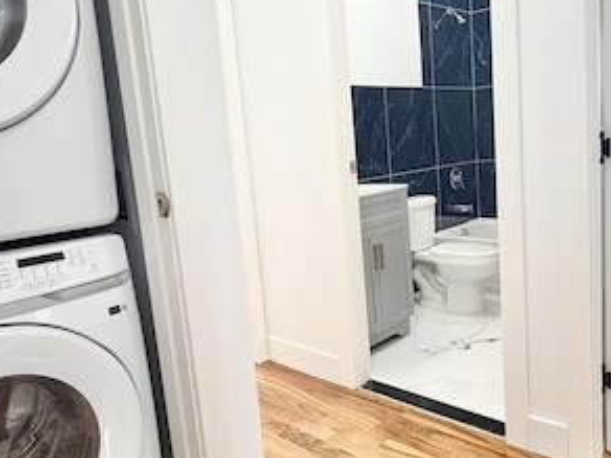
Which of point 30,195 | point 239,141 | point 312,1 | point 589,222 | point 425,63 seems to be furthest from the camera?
point 425,63

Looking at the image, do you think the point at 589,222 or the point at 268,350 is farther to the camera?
the point at 268,350

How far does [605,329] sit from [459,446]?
0.64m

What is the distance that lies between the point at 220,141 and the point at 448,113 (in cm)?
284

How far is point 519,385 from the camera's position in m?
1.75

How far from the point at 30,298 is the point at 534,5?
1499 millimetres

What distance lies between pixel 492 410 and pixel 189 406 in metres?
1.33

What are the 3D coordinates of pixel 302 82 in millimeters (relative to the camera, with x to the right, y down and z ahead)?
(-3, -621, 2256)

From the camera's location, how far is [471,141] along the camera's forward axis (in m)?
3.91

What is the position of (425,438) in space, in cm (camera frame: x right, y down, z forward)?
(44, 76, 193)

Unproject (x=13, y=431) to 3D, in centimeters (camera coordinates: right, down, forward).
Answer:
(-60, 42, 116)

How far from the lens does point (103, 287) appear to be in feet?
3.81

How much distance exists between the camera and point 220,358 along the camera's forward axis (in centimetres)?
125

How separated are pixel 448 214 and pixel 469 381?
1660 mm

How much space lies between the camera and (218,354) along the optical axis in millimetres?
1241

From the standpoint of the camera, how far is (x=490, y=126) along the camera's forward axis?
4011 millimetres

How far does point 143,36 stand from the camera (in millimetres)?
1090

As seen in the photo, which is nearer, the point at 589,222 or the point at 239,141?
the point at 589,222

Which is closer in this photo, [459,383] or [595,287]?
[595,287]

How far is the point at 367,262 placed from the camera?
8.67 ft

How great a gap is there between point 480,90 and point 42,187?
348cm

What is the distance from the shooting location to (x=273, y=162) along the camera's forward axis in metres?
2.50

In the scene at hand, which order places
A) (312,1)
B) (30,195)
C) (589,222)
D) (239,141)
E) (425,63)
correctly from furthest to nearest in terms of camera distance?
1. (425,63)
2. (239,141)
3. (312,1)
4. (589,222)
5. (30,195)
